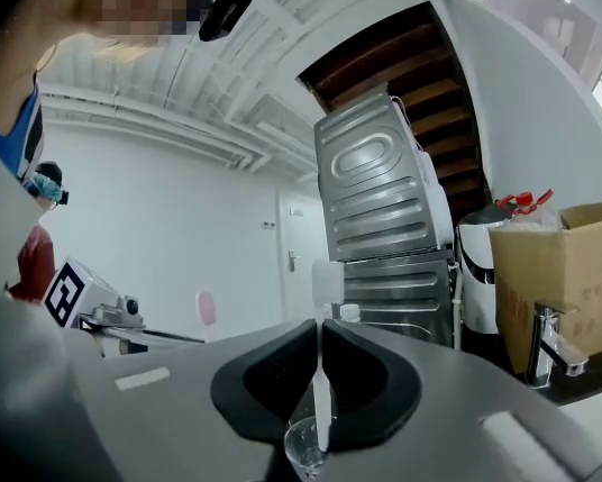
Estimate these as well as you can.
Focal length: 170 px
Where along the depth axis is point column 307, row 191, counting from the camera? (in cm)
~297.9 cm

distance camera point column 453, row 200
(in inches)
~63.5 in

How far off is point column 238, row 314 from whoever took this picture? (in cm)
~186.5 cm

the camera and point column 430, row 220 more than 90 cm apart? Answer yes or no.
no

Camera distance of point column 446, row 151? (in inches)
~46.1 in

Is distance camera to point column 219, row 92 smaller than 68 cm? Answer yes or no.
no

